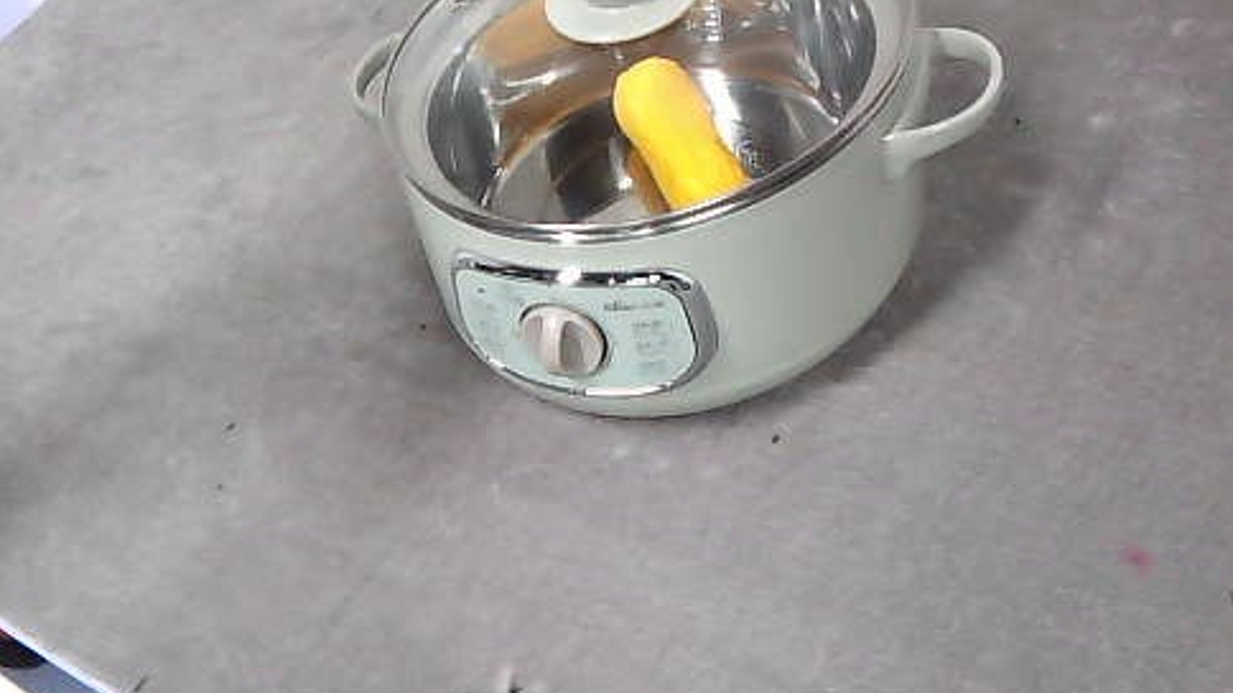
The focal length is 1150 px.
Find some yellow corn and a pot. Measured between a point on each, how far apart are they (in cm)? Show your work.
Yellow corn: pixel (658, 108), depth ≈ 55.3 cm
Pot: pixel (607, 299), depth ≈ 47.0 cm
Offset in the image plane ≈ 11.1 cm
Depth offset = 55.3 - 47.0 = 8.3 cm
Total distance = √(offset in the image plane² + depth offset²) = √(11.1² + 8.3²) = 13.9 cm
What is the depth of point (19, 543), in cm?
62.3
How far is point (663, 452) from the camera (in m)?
0.551
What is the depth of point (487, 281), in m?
0.493
